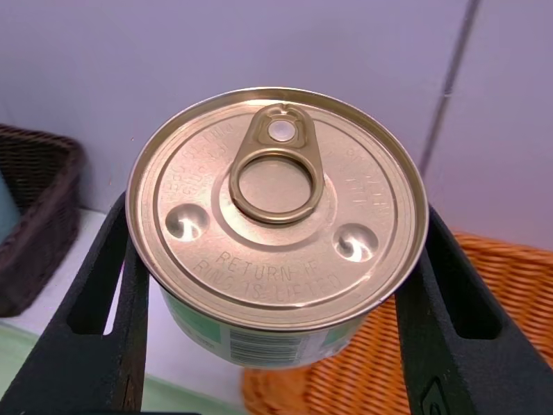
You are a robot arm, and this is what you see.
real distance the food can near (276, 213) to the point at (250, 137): 0.022 m
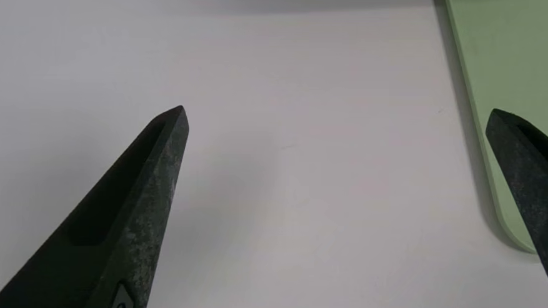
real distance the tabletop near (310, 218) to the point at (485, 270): 0.127 m
